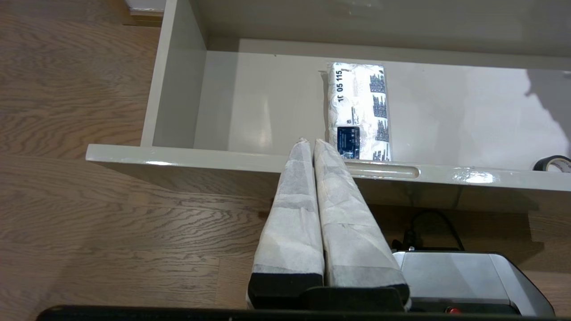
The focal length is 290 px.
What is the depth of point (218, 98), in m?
0.535
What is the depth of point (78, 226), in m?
0.865
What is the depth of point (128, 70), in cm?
99.1
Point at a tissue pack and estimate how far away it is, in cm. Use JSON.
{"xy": [359, 118], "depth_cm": 48.9}
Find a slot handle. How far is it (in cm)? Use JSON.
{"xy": [387, 170], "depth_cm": 29.5}
